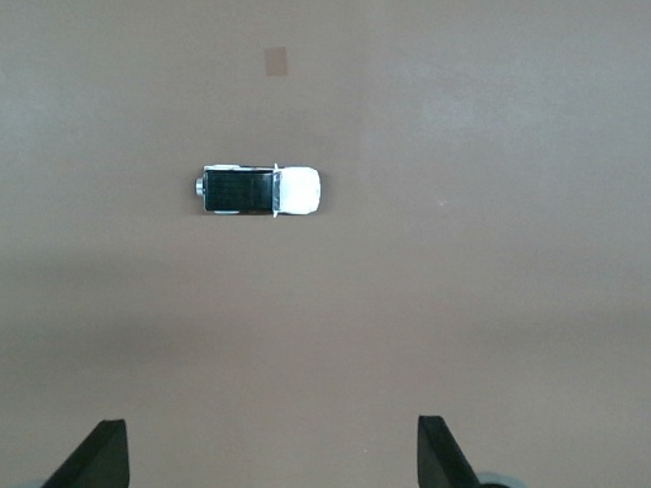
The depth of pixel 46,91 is 513 mm.
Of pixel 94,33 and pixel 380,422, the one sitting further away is pixel 380,422.
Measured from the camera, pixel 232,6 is 519 mm away.
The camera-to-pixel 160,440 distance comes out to 585 mm.
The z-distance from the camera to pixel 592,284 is 606 mm.
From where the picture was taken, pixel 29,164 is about 523 mm away.
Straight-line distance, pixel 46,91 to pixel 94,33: 81 mm.
